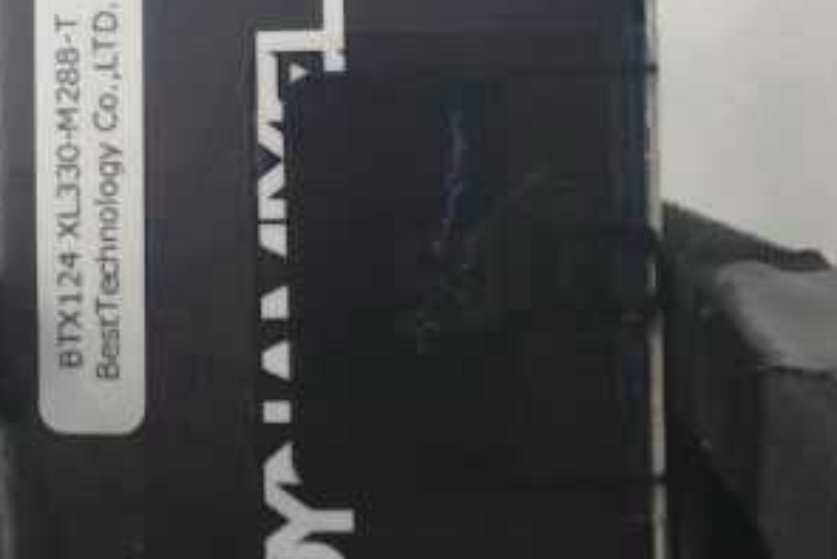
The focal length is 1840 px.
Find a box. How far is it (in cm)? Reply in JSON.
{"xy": [330, 427], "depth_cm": 13.6}
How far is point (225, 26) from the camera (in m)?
0.138
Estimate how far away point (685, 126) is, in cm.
19.3
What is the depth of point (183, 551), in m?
0.137
